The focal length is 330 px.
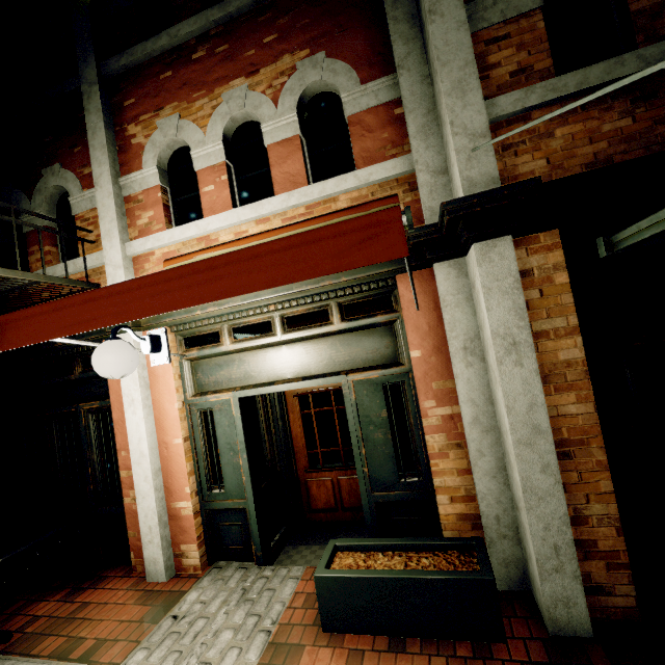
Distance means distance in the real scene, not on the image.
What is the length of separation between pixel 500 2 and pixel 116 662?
21.9ft

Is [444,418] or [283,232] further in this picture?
[283,232]

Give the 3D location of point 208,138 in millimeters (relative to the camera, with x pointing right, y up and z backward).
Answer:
(-1530, 2388, -4098)

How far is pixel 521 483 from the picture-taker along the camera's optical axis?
8.59 ft

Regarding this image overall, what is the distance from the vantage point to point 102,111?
4379 mm

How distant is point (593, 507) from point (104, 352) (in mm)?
3934

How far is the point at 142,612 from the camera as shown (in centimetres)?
357

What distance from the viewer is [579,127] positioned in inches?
105

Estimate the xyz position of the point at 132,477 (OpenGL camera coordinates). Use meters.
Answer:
(-2.64, -1.91, -4.38)

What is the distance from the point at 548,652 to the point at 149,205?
596 cm

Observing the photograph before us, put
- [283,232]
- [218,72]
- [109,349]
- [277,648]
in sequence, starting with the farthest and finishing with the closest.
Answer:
1. [218,72]
2. [283,232]
3. [277,648]
4. [109,349]

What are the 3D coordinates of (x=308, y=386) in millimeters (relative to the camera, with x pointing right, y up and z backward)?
(-282, -619, -3846)

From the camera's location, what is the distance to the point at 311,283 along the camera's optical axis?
368cm

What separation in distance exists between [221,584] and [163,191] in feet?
15.9

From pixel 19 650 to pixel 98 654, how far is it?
99 centimetres

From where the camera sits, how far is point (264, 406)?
16.2 feet

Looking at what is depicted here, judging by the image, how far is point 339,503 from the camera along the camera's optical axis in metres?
4.93

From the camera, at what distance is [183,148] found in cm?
442

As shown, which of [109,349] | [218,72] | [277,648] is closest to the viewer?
[109,349]

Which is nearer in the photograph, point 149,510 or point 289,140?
point 289,140

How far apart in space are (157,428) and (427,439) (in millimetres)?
3348

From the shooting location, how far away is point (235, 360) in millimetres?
4219

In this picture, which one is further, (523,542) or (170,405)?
(170,405)
